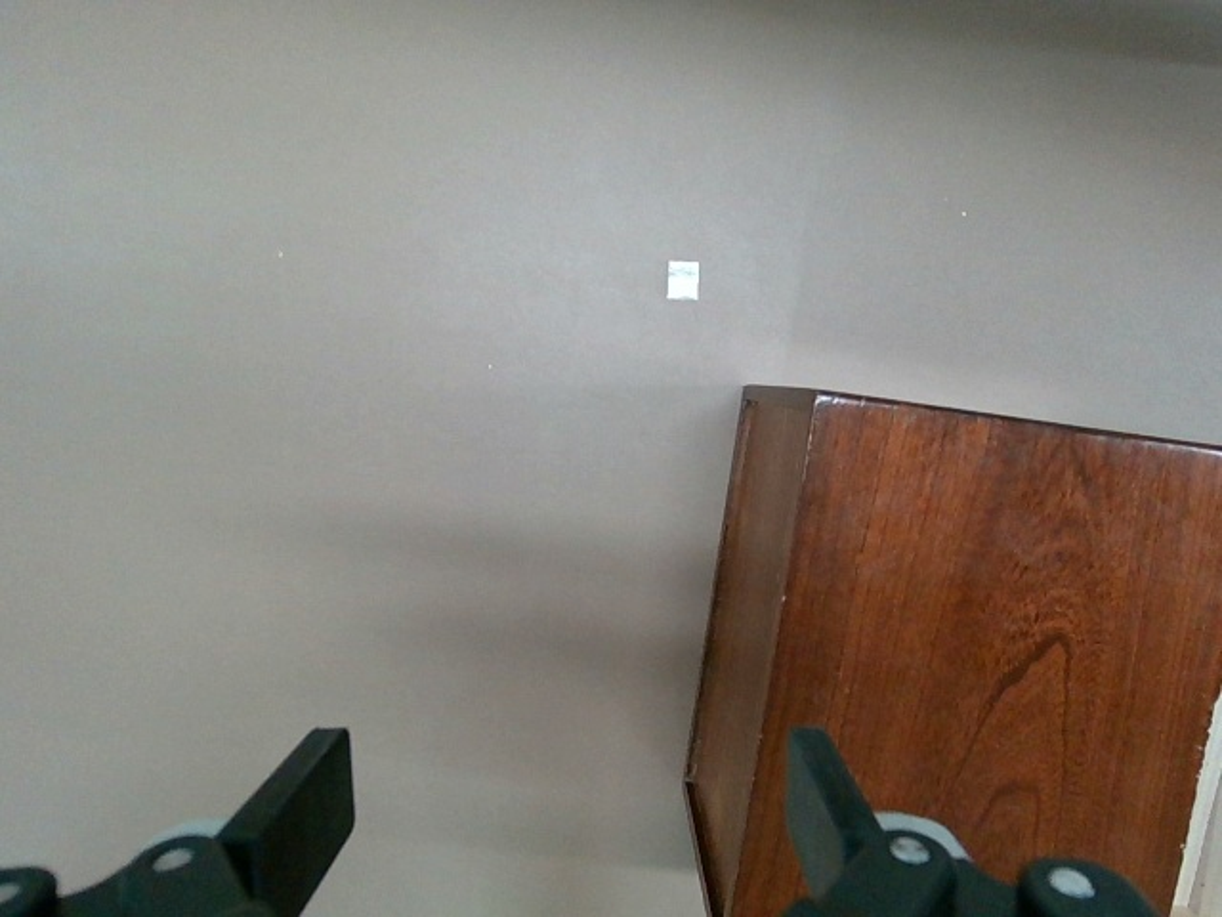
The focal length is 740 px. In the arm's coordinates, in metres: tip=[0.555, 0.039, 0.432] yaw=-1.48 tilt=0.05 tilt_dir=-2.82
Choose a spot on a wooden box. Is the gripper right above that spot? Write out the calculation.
Wooden box: at (974, 593)
Going straight down, the gripper lands at: (598, 468)
Error right in the picture ≈ 0.207 m
Error up in the picture ≈ -0.044 m
Picture right, in the arm's axes = (cos(yaw), sin(yaw)) = (cos(-1.48), sin(-1.48)) = (0.091, -0.996)
Picture up, in the arm's axes = (-sin(yaw), cos(yaw)) = (0.996, 0.091)
Move = error right · picture right + error up · picture up = 0.207 · (0.091, -0.996) + (-0.044) · (0.996, 0.091) = (-0.025, -0.210) m
New position = tip + move = (0.555, 0.039) + (-0.025, -0.210) = (0.530, -0.171) m
Distance to move = √((-0.025)² + (-0.210)²) = 0.211 m
Lined up (within 0.02 m)? 0.211 ≥ 0.02, so no
